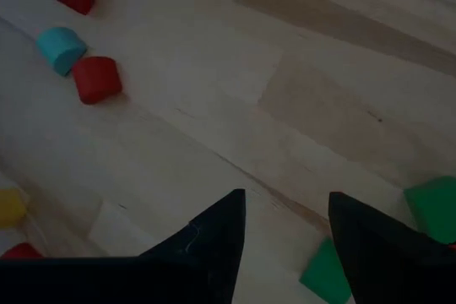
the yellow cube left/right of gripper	Left
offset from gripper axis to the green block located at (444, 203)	Right by 0.090 m / down by 0.024 m
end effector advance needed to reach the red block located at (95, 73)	0.145 m
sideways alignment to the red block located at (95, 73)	Left by 0.153 m
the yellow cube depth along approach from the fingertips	0.130 m
